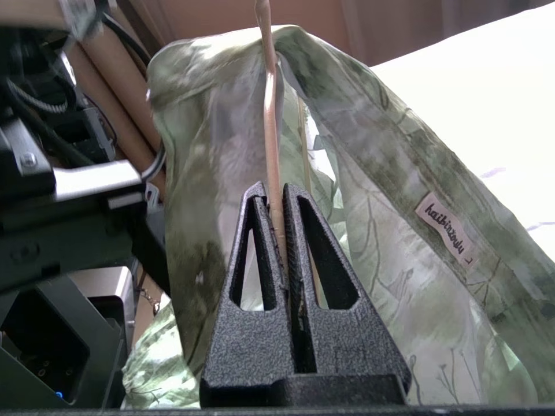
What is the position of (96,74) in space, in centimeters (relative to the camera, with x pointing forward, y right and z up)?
(130.1, -67.2, 49.2)

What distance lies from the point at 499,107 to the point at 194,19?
1.11m

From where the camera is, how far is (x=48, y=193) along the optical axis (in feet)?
0.46

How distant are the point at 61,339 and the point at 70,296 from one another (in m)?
0.05

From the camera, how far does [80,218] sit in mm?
150

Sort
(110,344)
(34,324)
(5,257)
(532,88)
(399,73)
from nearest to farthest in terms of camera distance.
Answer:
(5,257), (34,324), (110,344), (532,88), (399,73)

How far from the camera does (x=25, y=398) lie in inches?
11.83

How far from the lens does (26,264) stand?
144 mm

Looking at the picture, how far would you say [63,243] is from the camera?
0.15 meters

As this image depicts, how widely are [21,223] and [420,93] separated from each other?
657mm

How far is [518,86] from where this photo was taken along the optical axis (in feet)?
1.93

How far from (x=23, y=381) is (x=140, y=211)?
0.26 m

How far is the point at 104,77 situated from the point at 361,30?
3.292 ft

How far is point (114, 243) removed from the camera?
166mm

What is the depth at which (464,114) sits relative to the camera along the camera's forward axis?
23.03 inches

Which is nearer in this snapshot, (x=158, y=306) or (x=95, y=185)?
(x=95, y=185)

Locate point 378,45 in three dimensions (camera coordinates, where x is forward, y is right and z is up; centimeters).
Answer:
(153.2, 40.8, 66.1)

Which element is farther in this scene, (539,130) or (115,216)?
(539,130)

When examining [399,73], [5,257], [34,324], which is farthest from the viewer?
[399,73]

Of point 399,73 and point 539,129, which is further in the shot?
point 399,73

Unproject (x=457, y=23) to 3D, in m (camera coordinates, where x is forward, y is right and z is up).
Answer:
(1.521, 0.714, 0.736)

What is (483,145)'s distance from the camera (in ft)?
1.73

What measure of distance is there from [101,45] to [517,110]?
49.95 inches
